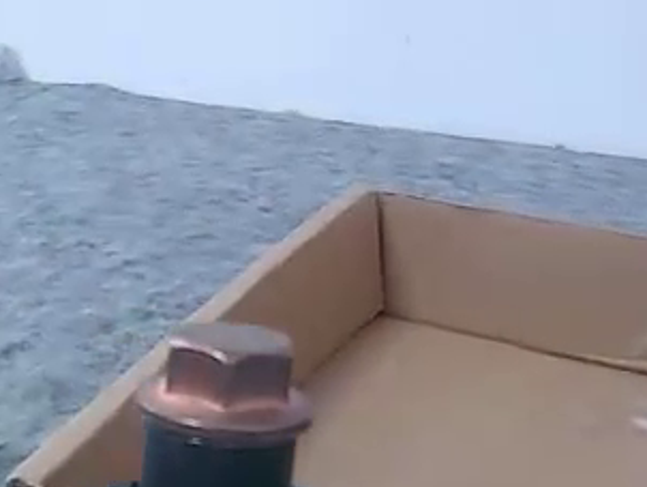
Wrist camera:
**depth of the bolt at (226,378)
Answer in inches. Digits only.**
4.1

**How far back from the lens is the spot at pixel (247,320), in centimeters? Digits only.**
22.0

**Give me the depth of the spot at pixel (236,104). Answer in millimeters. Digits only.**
479

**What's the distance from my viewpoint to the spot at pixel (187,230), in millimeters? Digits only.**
350

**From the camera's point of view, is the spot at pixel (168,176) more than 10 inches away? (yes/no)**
Yes

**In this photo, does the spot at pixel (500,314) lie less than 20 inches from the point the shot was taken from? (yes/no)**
Yes

